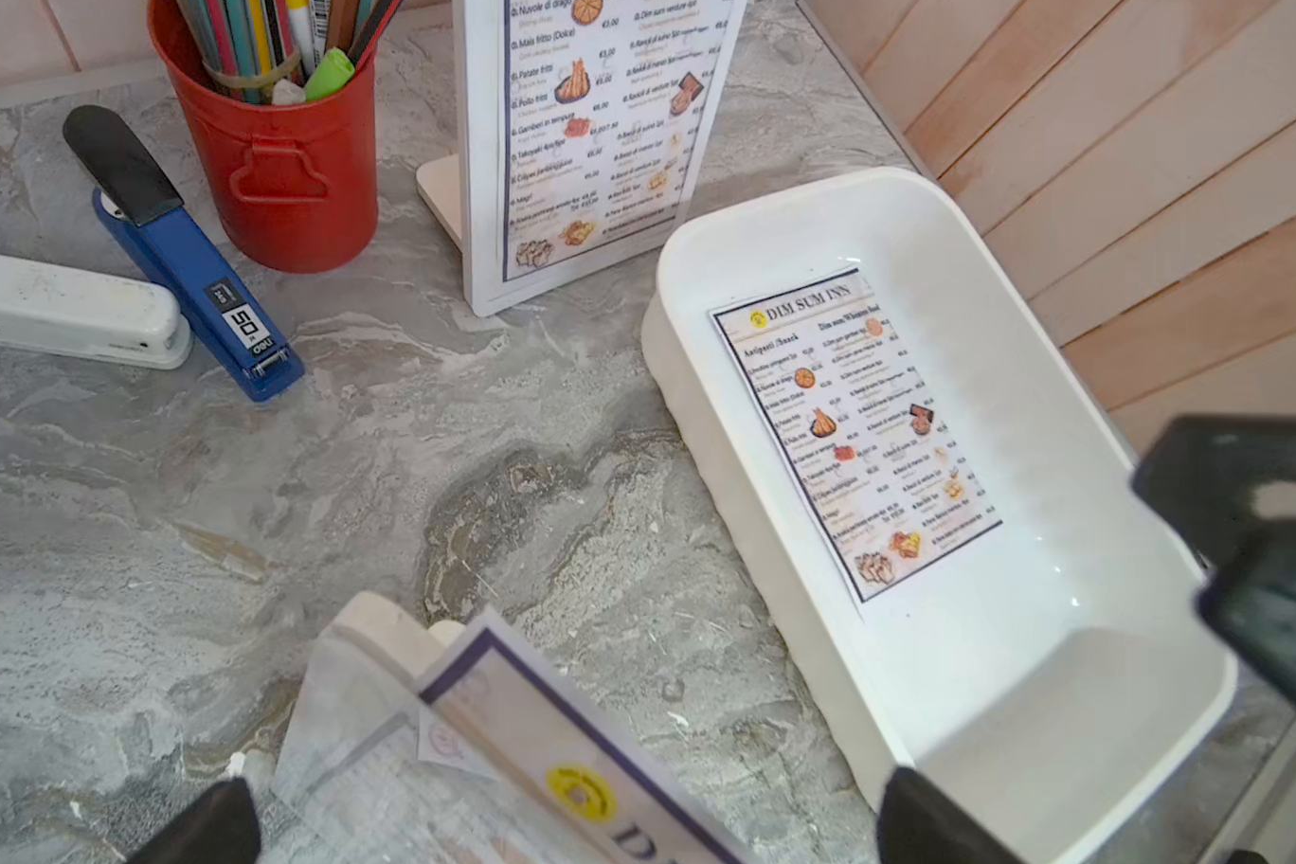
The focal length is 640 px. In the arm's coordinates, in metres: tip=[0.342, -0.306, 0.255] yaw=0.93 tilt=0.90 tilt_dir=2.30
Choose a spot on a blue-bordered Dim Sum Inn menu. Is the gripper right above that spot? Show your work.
Blue-bordered Dim Sum Inn menu: pixel (615, 819)
Where the gripper would land: (539, 789)
Gap right in the image ≈ 0.014 m
Gap up in the image ≈ -0.005 m
Image right, in the arm's axes = (cos(yaw), sin(yaw)) = (cos(0.93), sin(0.93)) = (0.598, 0.802)
Image up, in the arm's axes = (-sin(yaw), cos(yaw)) = (-0.802, 0.598)
Move = gap right · image right + gap up · image up = 0.014 · (0.598, 0.802) + (-0.005) · (-0.802, 0.598) = (0.012, 0.008) m
Goal = tip + move = (0.342, -0.306) + (0.012, 0.008) = (0.354, -0.298) m
Length of the move = √(0.012² + 0.008²) = 0.014 m
Lined up (within 0.02 m)? 0.014 < 0.02, so yes
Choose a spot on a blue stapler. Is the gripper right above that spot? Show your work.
Blue stapler: pixel (194, 260)
Where the gripper would land: (539, 789)
Gap right in the image ≈ -0.139 m
Gap up in the image ≈ 0.206 m
Image right, in the arm's axes = (cos(yaw), sin(yaw)) = (cos(0.93), sin(0.93)) = (0.598, 0.802)
Image up, in the arm's axes = (-sin(yaw), cos(yaw)) = (-0.802, 0.598)
Move = gap right · image right + gap up · image up = -0.139 · (0.598, 0.802) + 0.206 · (-0.802, 0.598) = (-0.248, 0.012) m
Goal = tip + move = (0.342, -0.306) + (-0.248, 0.012) = (0.094, -0.294) m
Length of the move = √((-0.248)² + 0.012²) = 0.248 m
Lined up (within 0.02 m)? 0.248 ≥ 0.02, so no
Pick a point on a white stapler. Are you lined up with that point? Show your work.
White stapler: pixel (55, 306)
Where the gripper would land: (539, 789)
Gap right in the image ≈ -0.193 m
Gap up in the image ≈ 0.178 m
Image right, in the arm's axes = (cos(yaw), sin(yaw)) = (cos(0.93), sin(0.93)) = (0.598, 0.802)
Image up, in the arm's axes = (-sin(yaw), cos(yaw)) = (-0.802, 0.598)
Move = gap right · image right + gap up · image up = -0.193 · (0.598, 0.802) + 0.178 · (-0.802, 0.598) = (-0.258, -0.048) m
Goal = tip + move = (0.342, -0.306) + (-0.258, -0.048) = (0.084, -0.354) m
Length of the move = √((-0.258)² + (-0.048)²) = 0.262 m
Lined up (within 0.02 m)? 0.262 ≥ 0.02, so no
